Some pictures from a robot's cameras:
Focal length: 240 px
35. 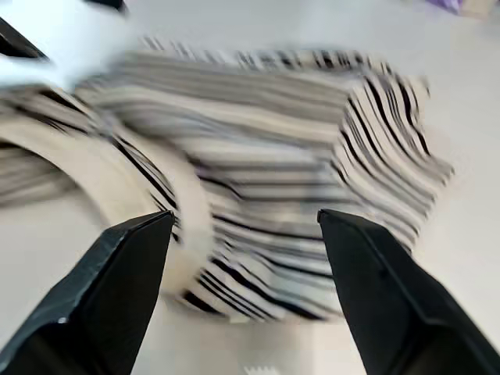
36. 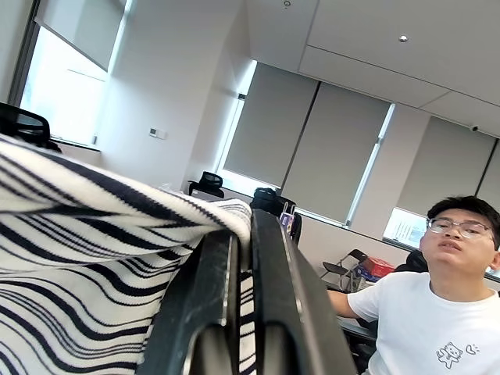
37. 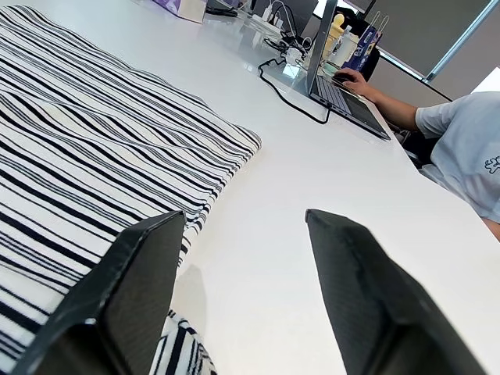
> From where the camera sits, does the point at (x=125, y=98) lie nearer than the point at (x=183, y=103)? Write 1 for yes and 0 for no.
1
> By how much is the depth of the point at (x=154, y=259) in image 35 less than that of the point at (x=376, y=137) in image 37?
54.3 centimetres.
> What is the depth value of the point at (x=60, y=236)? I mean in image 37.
13.3 centimetres.
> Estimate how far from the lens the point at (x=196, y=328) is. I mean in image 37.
13.1 centimetres.
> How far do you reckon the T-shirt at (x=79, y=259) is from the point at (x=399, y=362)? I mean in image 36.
102.9 centimetres.
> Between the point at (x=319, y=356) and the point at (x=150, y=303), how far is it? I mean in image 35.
8.8 centimetres.
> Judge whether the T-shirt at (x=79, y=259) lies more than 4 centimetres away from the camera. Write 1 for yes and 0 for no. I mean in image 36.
1
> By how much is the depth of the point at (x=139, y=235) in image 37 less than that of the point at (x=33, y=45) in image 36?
157.4 centimetres.
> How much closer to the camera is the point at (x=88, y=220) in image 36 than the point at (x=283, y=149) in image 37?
25.7 centimetres.
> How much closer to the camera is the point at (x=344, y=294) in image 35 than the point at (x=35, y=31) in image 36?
153.3 centimetres.
